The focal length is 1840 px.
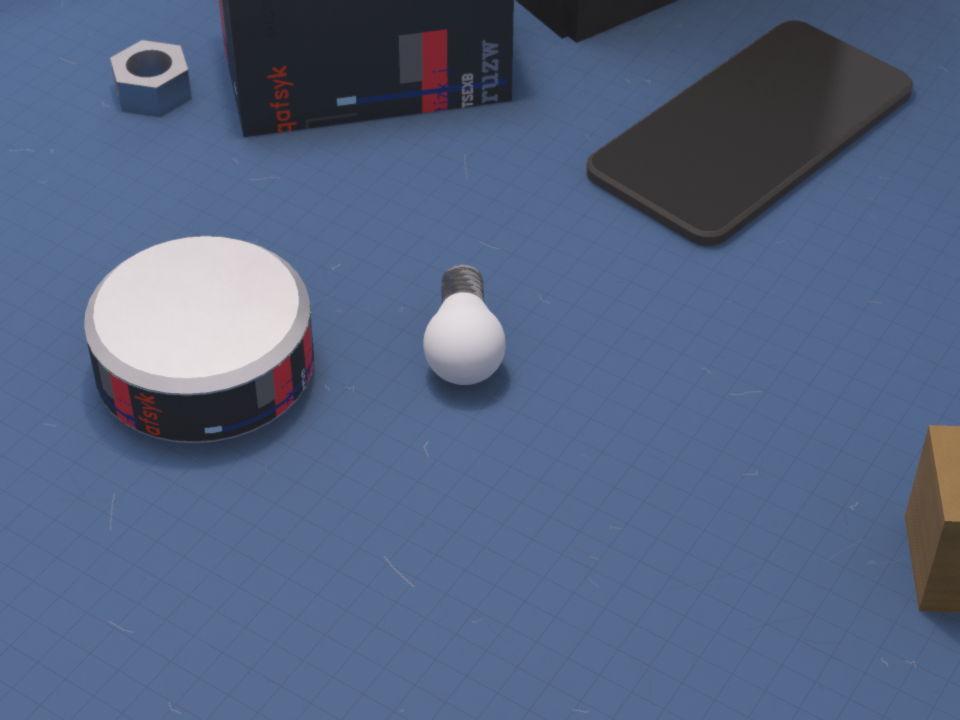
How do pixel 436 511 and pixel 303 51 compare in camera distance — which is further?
pixel 303 51

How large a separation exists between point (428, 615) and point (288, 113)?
27.5 cm

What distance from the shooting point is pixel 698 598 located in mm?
642

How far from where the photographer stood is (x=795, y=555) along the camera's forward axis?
0.66 m

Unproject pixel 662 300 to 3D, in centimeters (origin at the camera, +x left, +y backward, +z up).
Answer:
(-7.4, -74.7, 2.4)

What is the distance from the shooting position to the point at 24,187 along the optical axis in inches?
31.29

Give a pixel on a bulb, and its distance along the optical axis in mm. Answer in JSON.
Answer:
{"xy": [464, 330], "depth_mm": 692}

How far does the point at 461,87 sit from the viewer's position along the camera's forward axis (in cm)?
82.6

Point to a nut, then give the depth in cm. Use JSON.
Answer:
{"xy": [151, 78], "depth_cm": 82.1}

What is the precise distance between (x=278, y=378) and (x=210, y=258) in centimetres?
6.2

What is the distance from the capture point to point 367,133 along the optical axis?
82.2cm

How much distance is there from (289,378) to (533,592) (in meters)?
0.13

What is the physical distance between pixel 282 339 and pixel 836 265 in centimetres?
23.8

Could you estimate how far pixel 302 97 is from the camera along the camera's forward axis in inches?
31.90

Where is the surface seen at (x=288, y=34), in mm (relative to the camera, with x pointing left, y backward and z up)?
(82, -785, 139)

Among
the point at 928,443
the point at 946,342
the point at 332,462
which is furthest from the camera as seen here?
the point at 946,342

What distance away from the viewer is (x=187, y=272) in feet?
2.32

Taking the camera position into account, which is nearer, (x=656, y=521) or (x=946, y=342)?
(x=656, y=521)

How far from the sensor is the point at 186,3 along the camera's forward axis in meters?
0.89
